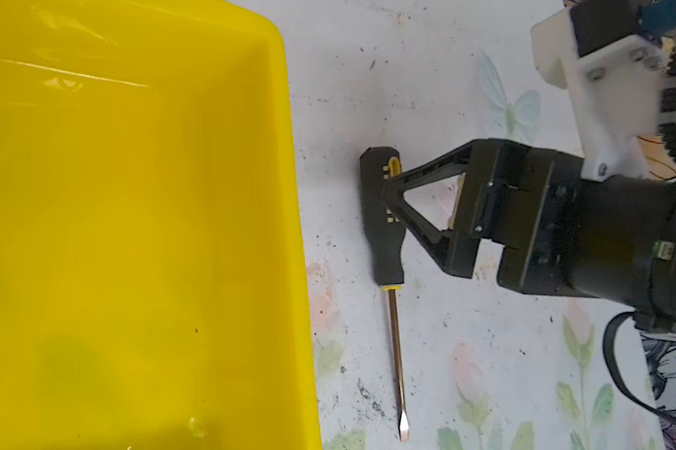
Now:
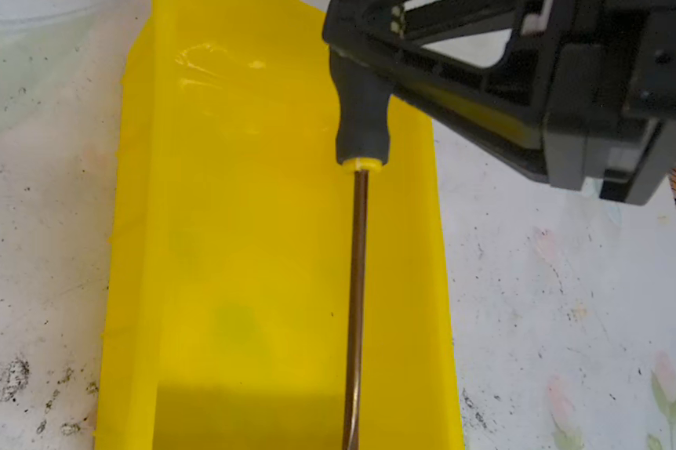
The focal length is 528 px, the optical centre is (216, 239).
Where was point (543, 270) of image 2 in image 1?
hidden
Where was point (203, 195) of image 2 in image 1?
[18, 215]
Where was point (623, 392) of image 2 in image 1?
[534, 345]
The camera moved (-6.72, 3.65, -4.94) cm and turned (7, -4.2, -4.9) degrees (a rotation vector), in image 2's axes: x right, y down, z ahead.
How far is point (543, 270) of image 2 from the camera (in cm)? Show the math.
In image 1: hidden, so can't triangulate
Depth by eye ≈ 46.1 cm
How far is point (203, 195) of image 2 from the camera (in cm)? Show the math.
In image 1: (18, 215)
Lens distortion: small
Corrected for the turn = (18, 215) rotated by (-7, 4.2, 4.9) degrees = (61, 265)
Disparity in x = 61 − 203 = -142 px
Pixels from centre = 61 − 216 = -155 px
Depth = (focal length × move right − pixels from centre × move ahead) / disparity = (528 × (-6.72) − (-155) × (-4.94)) / (-142) = (-3548.16 − 765.7) / (-142) = -4313.86 / (-142) = 30.4 cm
